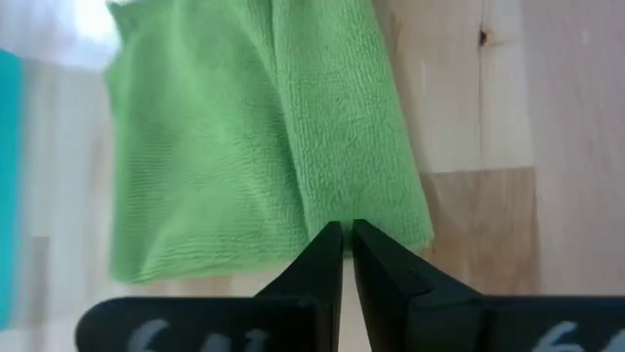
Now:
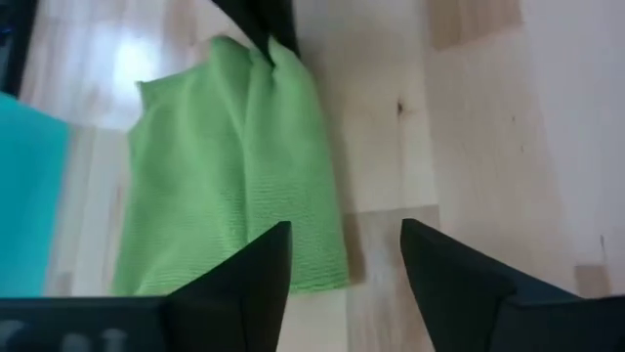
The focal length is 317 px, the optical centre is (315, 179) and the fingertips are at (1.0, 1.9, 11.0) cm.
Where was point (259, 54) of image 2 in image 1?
out of view
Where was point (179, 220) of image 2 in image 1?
[188, 176]
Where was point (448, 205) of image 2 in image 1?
[547, 167]
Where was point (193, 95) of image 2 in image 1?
[188, 16]
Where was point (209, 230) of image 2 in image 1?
[232, 186]
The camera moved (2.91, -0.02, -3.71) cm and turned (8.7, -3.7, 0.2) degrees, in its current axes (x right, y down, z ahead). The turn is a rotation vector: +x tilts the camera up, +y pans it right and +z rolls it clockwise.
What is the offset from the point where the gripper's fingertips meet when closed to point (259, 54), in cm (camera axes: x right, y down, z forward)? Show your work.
In image 1: out of view, so can't triangulate
Depth ≈ 19.5 cm
Right of the camera = (x − centre x) × depth ÷ focal length = (259 − 315) × 19.5 ÷ 317 = -3.4 cm
Down from the camera = (y − centre y) × depth ÷ focal length = (54 − 179) × 19.5 ÷ 317 = -7.7 cm
From the fingertips = (right, down, depth) − fingertips = (-3.4, -7.7, 19.5) − (1.0, 1.9, 11.0) = (-4.4, -9.6, 8.5) cm
Between the fingers? no
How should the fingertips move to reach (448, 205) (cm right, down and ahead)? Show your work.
In image 1: (547, 167)
Lens distortion: small
With the camera's turn undone = (547, 167) rotated by (-8.7, 3.7, -0.2) degrees = (582, 215)
Shift in x = 582 − 448 = 134 px
Pixels from centre = 582 − 315 = 267 px
Depth = (focal length × move right − pixels from centre × move ahead) ÷ shift = (317 × 2.91 − 267 × (-3.71)) ÷ 134 = (922.47 − (-990.57)) ÷ 134 = 1913.04 ÷ 134 = 14.3 cm
Right of the camera = (x − centre x) × depth ÷ focal length = (448 − 315) × 14.3 ÷ 317 = 6.0 cm
Down from the camera = (y − centre y) × depth ÷ focal length = (205 − 179) × 14.3 ÷ 317 = 1.2 cm
From the fingertips = (right, down, depth) − fingertips = (6.0, 1.2, 14.3) − (1.0, 1.9, 11.0) = (5.0, -0.7, 3.3) cm
Between the fingers? no
